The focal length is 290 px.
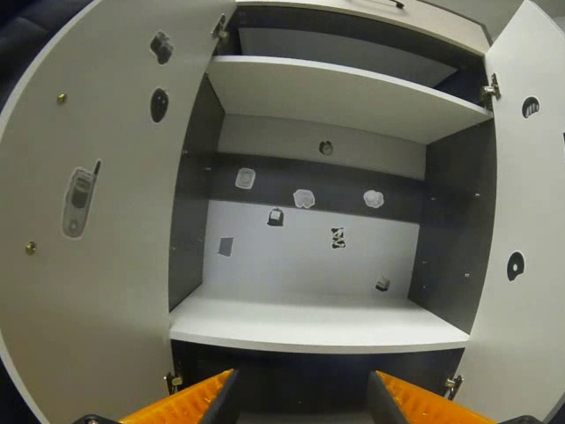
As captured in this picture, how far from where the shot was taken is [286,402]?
37.2 cm

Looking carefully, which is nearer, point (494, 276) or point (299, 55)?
point (494, 276)

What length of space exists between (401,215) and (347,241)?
5.66 inches

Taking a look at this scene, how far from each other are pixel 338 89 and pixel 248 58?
161 mm

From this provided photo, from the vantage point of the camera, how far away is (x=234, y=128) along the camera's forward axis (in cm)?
60.3

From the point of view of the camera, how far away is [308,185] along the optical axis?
0.597m

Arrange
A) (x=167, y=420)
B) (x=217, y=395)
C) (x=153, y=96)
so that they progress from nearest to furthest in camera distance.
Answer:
(x=167, y=420) < (x=217, y=395) < (x=153, y=96)

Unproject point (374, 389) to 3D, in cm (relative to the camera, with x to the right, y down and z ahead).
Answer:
(4.6, 10.2, 11.2)

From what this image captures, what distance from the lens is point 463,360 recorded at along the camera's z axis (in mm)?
294

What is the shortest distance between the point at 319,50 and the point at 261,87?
0.212 meters

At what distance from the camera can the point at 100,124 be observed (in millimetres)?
161

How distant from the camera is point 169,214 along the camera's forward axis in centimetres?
32.2

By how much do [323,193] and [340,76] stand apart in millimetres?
289

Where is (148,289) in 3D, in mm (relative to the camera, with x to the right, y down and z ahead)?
(-143, 86, 262)

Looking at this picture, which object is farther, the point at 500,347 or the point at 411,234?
the point at 411,234

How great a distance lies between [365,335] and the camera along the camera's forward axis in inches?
13.26

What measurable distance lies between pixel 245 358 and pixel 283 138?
21.38 inches

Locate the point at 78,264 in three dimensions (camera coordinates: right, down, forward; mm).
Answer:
(-138, 33, 150)

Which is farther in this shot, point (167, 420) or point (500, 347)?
point (500, 347)

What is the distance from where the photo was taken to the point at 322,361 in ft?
1.707

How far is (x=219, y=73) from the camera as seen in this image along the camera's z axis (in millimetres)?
411

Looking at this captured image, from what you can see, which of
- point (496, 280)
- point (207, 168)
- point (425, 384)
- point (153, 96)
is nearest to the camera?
point (153, 96)

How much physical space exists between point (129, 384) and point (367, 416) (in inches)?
14.65
